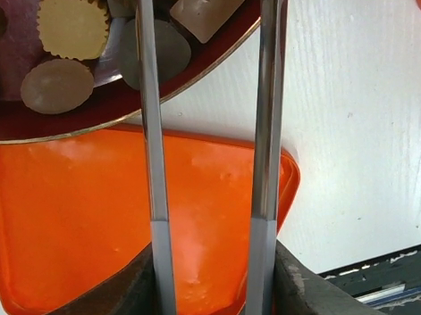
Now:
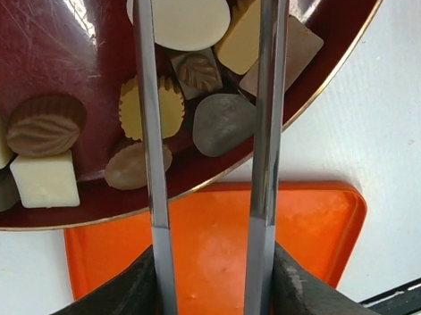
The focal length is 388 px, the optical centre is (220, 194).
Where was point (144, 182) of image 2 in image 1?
[66, 108]
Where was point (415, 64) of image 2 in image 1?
[358, 30]
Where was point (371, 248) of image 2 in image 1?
[305, 224]
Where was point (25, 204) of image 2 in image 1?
out of view
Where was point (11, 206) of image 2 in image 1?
out of view
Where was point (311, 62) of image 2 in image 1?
[247, 1]
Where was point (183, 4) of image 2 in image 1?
out of view
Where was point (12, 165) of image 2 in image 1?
out of view
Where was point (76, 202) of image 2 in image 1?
out of view
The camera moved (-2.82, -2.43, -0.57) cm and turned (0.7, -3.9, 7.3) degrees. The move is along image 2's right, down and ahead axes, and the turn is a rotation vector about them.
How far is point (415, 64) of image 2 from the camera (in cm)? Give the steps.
Same point in image 1: (358, 30)
Lens distortion: small
Corrected for the turn = (358, 30) rotated by (-0.7, 3.9, -7.3) degrees = (365, 13)
Disparity in y = 13 - 64 = -51 px
Pixels from centre = 13 - 194 = -181 px
Depth = (focal length · move down - pixels from centre · move ahead) / disparity = (388 · (-2.43) - (-181) · (-0.57)) / (-51) = (-942.84 - 103.17) / (-51) = -1046.01 / (-51) = 20.5 cm
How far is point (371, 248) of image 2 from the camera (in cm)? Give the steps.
Same point in image 1: (305, 224)
Lens distortion: small
Corrected for the turn = (305, 224) rotated by (-0.7, 3.9, -7.3) degrees = (337, 216)
Disparity in x = 337 - 371 = -34 px
Pixels from centre = 337 - 220 = 117 px
Depth = (focal length · move right - pixels from centre · move ahead) / disparity = (388 · (-2.82) - 117 · (-0.57)) / (-34) = (-1094.16 - (-66.69)) / (-34) = -1027.47 / (-34) = 30.2 cm
